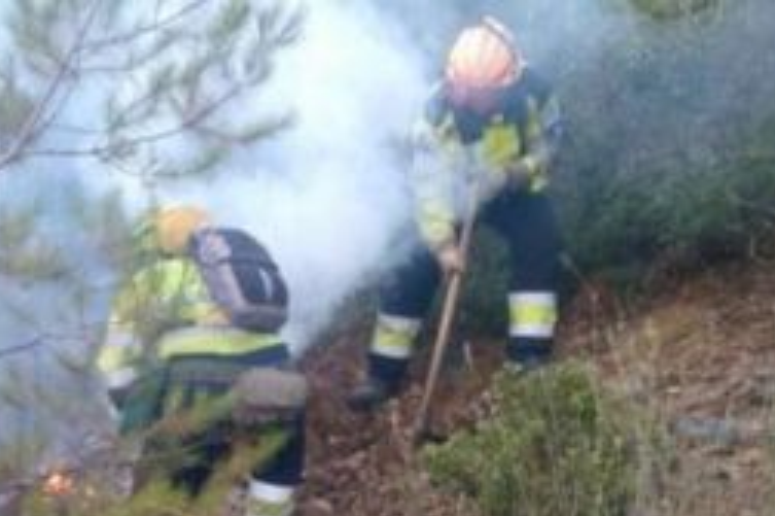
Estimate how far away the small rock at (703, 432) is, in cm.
617.4
